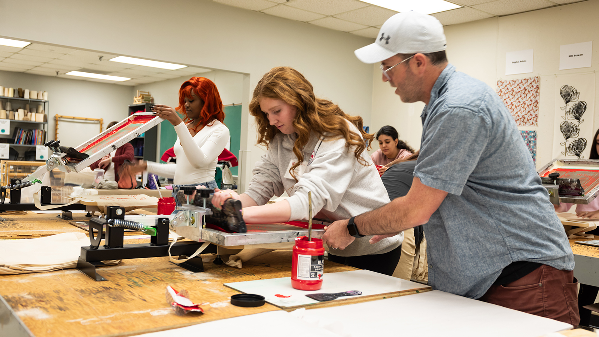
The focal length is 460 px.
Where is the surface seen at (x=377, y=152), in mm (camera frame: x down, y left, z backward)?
(-182, -895, -5242)

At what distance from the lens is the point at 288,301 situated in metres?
1.08

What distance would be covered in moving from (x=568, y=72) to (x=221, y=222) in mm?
4735

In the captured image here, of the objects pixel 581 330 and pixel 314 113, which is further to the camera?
pixel 314 113

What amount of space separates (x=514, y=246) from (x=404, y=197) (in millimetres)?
292

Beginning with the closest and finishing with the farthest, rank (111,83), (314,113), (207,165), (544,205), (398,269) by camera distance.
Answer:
(544,205) < (314,113) < (398,269) < (207,165) < (111,83)

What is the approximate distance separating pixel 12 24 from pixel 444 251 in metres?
4.52

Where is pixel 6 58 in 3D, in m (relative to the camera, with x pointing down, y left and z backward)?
(-1.90, 5.09, -7.95)

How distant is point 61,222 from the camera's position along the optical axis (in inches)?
87.4

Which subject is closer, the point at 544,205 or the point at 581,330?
the point at 581,330

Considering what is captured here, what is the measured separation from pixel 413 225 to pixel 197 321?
581mm

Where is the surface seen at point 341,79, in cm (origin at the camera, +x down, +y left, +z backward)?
(-126, -59, -650)

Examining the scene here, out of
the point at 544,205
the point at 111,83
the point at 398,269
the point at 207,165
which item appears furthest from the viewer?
the point at 111,83

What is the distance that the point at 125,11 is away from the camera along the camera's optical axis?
479cm

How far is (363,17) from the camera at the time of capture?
18.6ft

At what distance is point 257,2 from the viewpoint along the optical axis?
526cm

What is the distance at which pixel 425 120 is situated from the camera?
4.00ft

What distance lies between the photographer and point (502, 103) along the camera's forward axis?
3.77 ft

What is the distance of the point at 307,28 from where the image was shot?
20.1 ft

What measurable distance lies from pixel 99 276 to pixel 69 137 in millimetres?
10251

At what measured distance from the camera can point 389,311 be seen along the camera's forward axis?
3.46 feet

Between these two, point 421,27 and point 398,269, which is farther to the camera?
point 398,269

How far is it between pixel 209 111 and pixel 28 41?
2755 mm
